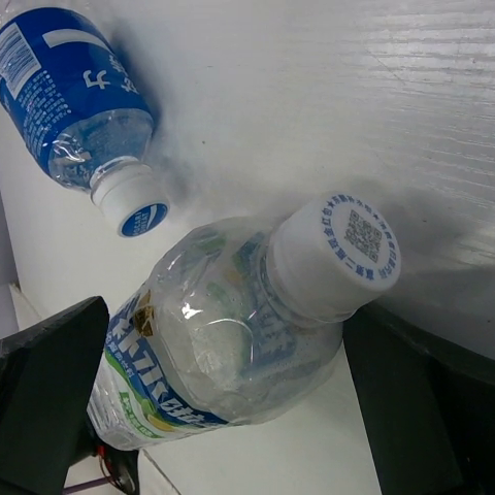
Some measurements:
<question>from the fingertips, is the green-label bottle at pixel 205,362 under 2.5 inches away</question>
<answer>Yep.</answer>
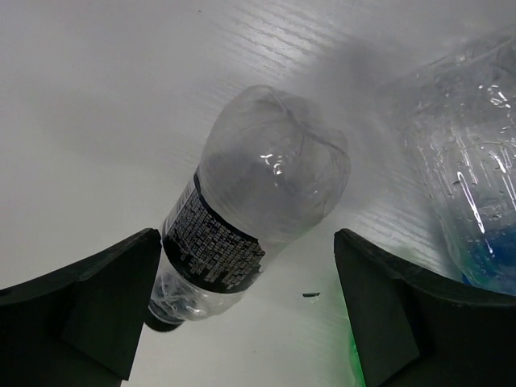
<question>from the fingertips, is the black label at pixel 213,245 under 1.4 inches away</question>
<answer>Yep.</answer>
